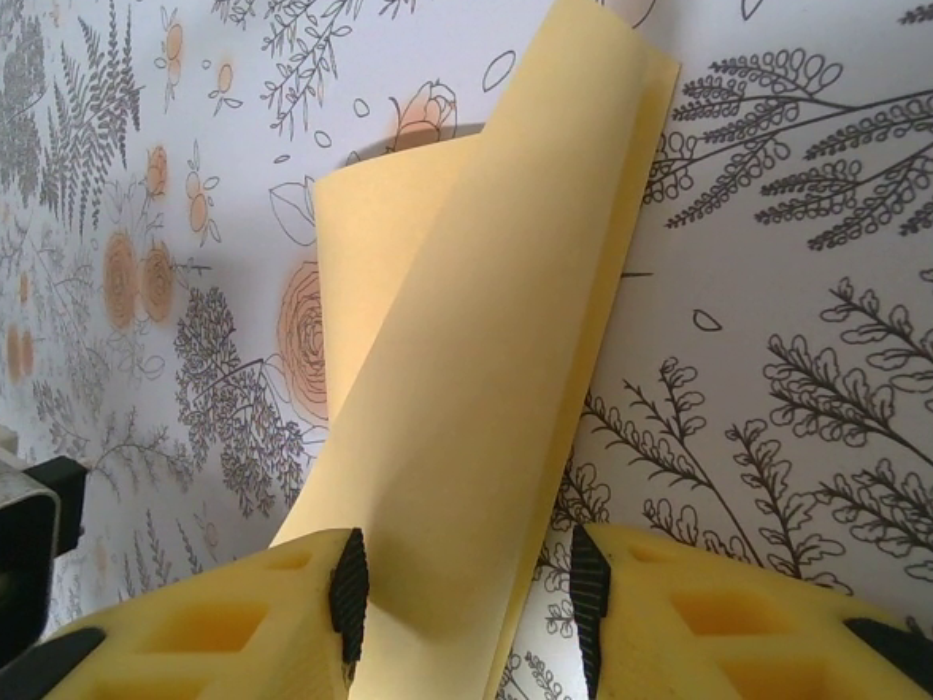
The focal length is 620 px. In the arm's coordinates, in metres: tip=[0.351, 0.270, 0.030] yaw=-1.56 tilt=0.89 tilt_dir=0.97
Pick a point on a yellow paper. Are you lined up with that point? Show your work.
Yellow paper: pixel (470, 359)
Going straight down, the gripper lands at: (504, 542)
Offset right in the image ~ -0.003 m
Offset up in the image ~ 0.030 m
Image right, in the arm's axes = (cos(yaw), sin(yaw)) = (cos(-1.56), sin(-1.56)) = (0.011, -1.000)
Image up, in the arm's axes = (-sin(yaw), cos(yaw)) = (1.000, 0.011)
Move = offset right * image right + offset up * image up = -0.003 * (0.011, -1.000) + 0.030 * (1.000, 0.011) = (0.030, 0.003) m
New position = tip + move = (0.351, 0.270) + (0.030, 0.003) = (0.381, 0.273) m
Distance to move = sqrt(0.030**2 + 0.003**2) = 0.030 m
Lined up (within 0.02 m)? 0.030 >= 0.02, so no
